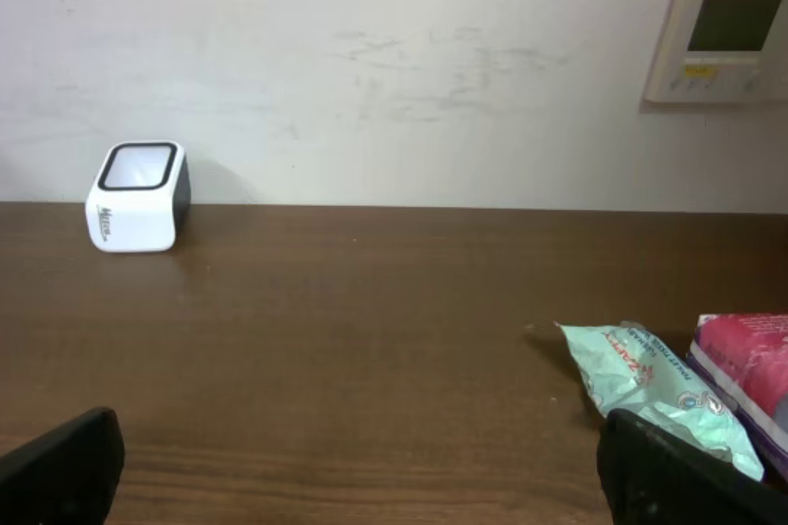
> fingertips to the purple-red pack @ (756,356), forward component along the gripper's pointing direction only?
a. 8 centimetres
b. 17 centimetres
b
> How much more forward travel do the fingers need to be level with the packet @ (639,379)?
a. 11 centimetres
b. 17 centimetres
b
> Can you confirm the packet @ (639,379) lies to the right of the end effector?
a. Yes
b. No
a
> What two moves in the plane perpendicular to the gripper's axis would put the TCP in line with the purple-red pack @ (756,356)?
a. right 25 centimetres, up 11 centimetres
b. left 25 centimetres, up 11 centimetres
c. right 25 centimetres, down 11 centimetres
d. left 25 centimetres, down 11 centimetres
c
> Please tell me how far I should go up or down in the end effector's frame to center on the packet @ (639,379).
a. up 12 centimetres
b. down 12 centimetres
b
